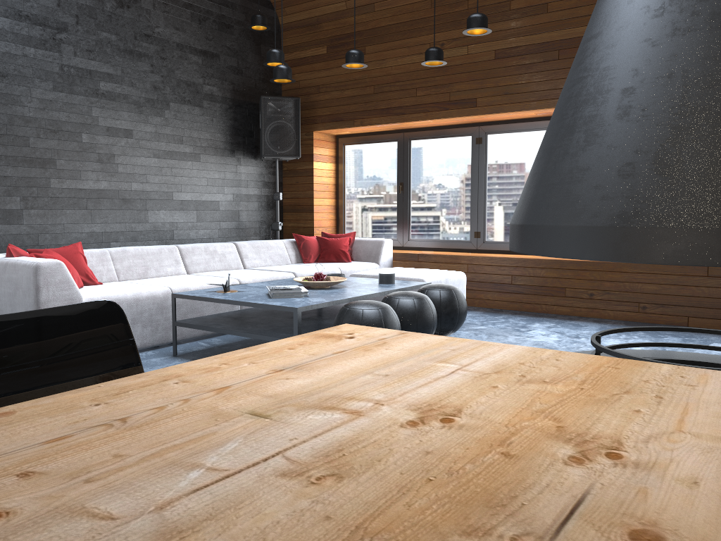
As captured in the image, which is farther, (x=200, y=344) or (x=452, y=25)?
(x=452, y=25)

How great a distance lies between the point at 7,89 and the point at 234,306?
102 inches

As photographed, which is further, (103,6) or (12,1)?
(103,6)

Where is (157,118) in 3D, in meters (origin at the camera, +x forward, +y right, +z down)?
(6.31, -2.05, -1.52)

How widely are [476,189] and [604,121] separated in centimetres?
528

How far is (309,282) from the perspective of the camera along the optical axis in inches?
174

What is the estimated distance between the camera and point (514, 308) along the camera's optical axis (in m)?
6.25

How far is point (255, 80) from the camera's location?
7.41 metres

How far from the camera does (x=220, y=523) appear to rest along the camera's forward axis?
1.64ft

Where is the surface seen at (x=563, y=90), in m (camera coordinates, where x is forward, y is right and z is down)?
(1.94, 0.63, -0.56)

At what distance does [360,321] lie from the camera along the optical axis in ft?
11.4

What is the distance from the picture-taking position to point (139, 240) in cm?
622

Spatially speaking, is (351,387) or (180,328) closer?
(351,387)

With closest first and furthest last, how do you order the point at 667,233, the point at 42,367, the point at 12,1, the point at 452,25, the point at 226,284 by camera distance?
the point at 42,367 → the point at 667,233 → the point at 226,284 → the point at 12,1 → the point at 452,25

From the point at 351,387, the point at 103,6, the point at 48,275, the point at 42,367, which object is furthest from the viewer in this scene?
the point at 103,6

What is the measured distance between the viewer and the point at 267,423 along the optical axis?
0.74 metres

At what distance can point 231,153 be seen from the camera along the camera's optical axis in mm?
7160

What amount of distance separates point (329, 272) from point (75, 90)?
2.82 metres

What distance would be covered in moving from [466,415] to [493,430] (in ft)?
0.19

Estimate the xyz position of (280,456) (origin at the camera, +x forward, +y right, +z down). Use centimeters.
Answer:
(64, -8, 19)

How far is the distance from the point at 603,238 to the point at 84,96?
17.6 feet

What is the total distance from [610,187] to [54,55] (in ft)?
17.4

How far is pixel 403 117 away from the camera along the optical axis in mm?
6822
